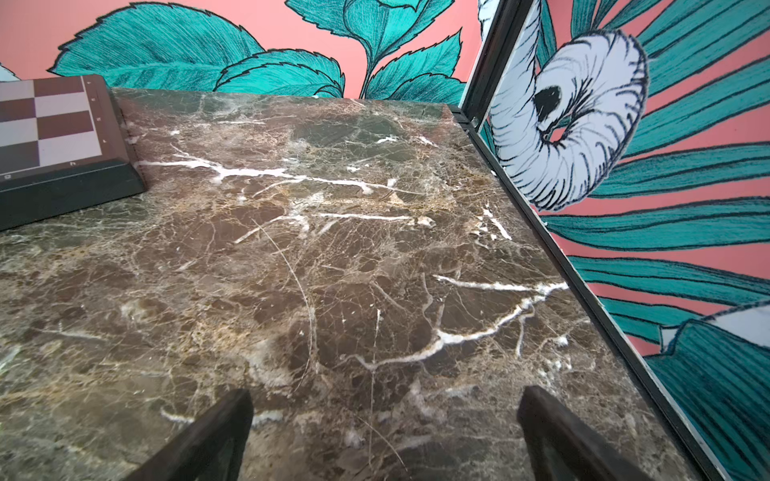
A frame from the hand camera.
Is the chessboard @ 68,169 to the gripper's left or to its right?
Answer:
Left for the chessboard @ 68,169.
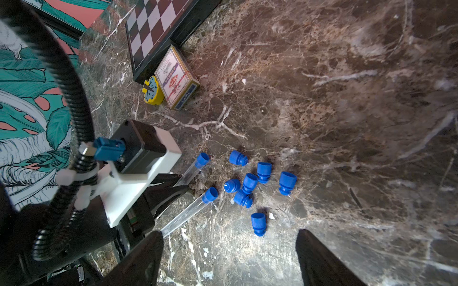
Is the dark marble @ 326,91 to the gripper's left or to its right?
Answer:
Right for the dark marble @ 326,91.
